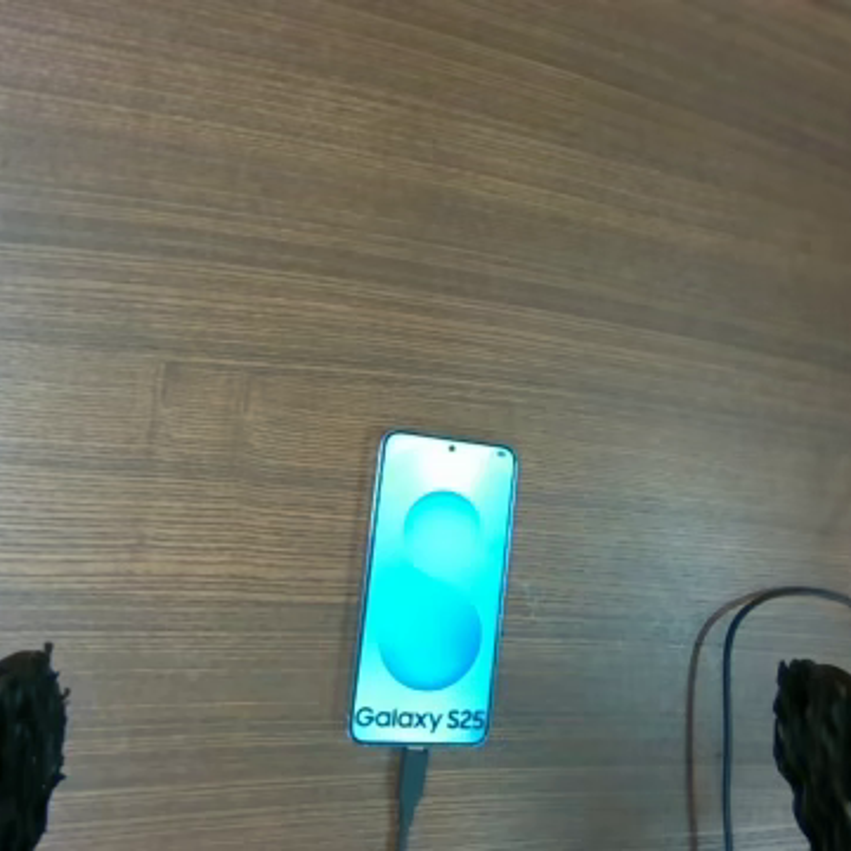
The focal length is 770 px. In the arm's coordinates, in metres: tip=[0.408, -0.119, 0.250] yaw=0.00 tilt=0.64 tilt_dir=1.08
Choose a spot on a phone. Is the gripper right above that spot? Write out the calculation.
Phone: pixel (445, 483)
Going straight down, the gripper lands at: (238, 555)
Error right in the image ≈ 0.096 m
Error up in the image ≈ 0.034 m
Image right, in the arm's axes = (cos(yaw), sin(yaw)) = (cos(0.00), sin(0.00)) = (1.000, 0.000)
Image up, in the arm's axes = (-sin(yaw), cos(yaw)) = (0.000, 1.000)
Move = error right · image right + error up · image up = 0.096 · (1.000, 0.000) + 0.034 · (0.000, 1.000) = (0.096, 0.034) m
Target = tip + move = (0.408, -0.119) + (0.096, 0.034) = (0.504, -0.085) m
Length of the move = √(0.096² + 0.034²) = 0.102 m
Lined up (within 0.02 m)? 0.102 ≥ 0.02, so no
